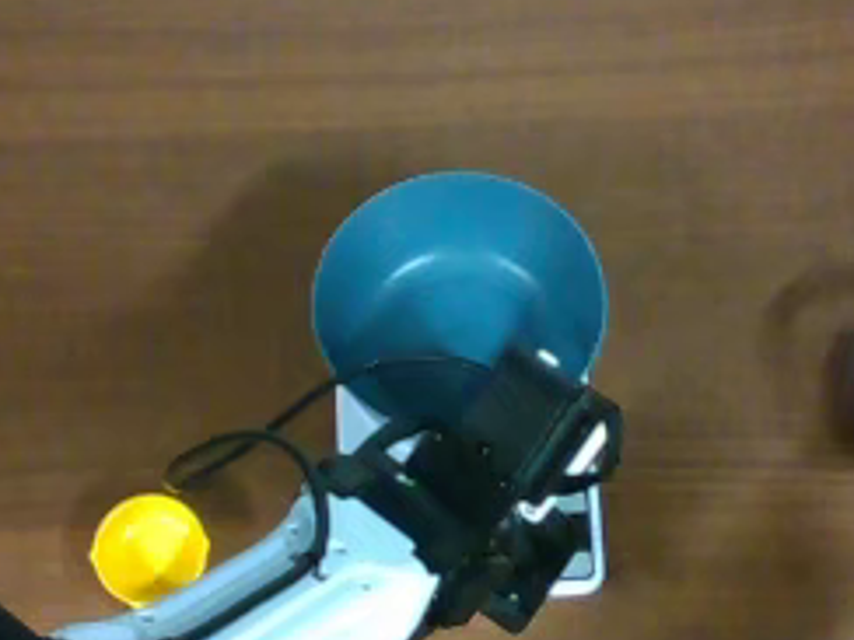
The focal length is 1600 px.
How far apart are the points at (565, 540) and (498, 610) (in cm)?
5.0
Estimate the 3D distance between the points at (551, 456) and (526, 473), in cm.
1.4
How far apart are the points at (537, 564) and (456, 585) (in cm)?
17.7
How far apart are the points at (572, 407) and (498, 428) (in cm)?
3.6
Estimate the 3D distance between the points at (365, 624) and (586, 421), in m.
0.175
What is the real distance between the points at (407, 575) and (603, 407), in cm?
15.6
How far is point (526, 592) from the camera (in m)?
0.822
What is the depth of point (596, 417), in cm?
72.2
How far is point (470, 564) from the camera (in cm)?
64.7
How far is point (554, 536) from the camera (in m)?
0.819
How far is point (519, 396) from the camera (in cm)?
69.9
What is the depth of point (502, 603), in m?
0.824
